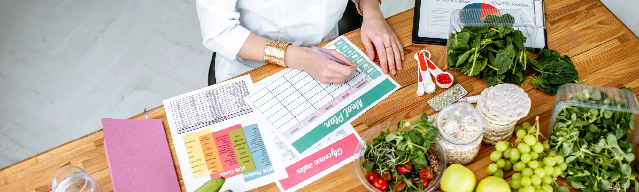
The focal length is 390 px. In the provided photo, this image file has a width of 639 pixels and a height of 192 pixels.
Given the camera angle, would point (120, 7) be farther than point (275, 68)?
Yes

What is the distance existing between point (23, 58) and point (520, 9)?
272cm

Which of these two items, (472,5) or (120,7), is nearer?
(472,5)

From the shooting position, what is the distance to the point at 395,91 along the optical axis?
1.05 metres

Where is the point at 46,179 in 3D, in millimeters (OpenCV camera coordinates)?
(-671, 204, 952)

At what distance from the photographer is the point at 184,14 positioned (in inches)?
100

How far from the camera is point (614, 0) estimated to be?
7.39 feet

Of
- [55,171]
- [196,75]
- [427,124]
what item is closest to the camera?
[427,124]

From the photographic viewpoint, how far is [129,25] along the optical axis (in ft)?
8.21

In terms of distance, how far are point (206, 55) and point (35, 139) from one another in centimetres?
103

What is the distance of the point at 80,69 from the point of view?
7.65 feet

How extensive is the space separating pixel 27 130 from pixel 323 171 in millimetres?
2046

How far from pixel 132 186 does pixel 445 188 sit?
0.71 metres

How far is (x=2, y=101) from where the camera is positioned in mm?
2254

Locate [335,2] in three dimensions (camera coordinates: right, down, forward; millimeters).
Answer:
(52, -294, 1215)

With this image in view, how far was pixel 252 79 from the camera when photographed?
110 centimetres

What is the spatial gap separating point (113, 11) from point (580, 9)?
2.59 meters

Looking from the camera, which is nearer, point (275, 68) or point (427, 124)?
point (427, 124)

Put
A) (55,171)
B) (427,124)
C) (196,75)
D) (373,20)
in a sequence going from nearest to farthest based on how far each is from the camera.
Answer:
(427,124) < (55,171) < (373,20) < (196,75)

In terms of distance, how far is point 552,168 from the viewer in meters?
0.81

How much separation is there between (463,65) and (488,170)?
286mm

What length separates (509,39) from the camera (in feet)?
3.15

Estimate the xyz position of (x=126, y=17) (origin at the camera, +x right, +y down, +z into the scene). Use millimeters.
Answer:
(-1266, -513, 2539)
